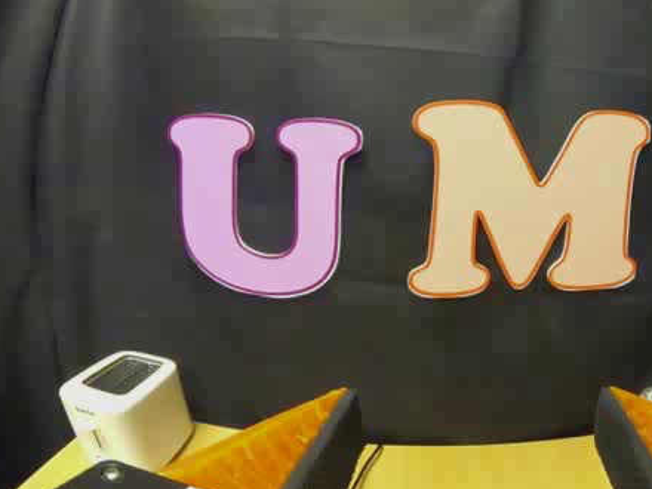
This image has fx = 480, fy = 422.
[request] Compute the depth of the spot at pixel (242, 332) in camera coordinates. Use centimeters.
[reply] Looks like 79.0cm.
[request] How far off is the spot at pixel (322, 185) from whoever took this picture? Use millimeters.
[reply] Looks like 696mm.
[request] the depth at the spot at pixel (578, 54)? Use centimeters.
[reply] The depth is 56.7cm.
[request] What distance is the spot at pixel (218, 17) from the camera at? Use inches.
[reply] The camera is 27.0in from the spot at pixel (218, 17).
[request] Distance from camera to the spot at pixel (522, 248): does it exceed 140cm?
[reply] No
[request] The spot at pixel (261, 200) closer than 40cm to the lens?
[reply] No
